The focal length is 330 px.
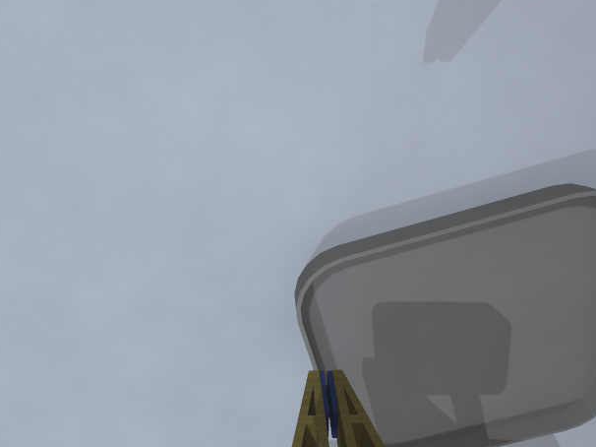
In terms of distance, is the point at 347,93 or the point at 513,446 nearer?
the point at 347,93

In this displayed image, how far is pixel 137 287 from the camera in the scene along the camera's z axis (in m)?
0.17

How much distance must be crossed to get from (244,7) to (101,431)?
0.25 metres

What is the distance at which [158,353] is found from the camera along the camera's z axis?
0.19 m

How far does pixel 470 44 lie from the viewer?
0.14 meters

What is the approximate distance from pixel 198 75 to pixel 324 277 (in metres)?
0.11

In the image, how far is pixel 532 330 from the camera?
0.19m

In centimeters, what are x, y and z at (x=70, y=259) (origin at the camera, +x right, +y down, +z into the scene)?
(-11.3, 1.8, 16.2)

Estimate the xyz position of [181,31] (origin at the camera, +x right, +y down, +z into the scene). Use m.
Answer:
(-0.046, -0.075, 0.132)

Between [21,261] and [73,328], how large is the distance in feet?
0.14

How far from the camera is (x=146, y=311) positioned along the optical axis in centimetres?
17.6

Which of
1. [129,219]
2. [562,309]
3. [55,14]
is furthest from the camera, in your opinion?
[562,309]

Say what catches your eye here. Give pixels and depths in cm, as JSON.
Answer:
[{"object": "tray", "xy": [468, 323], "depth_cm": 18.9}]

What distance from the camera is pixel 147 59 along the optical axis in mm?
134

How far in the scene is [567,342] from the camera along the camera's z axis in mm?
199

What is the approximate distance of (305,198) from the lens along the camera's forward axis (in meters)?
0.16

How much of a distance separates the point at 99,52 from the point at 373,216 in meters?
0.14

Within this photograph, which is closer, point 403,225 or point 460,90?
point 460,90
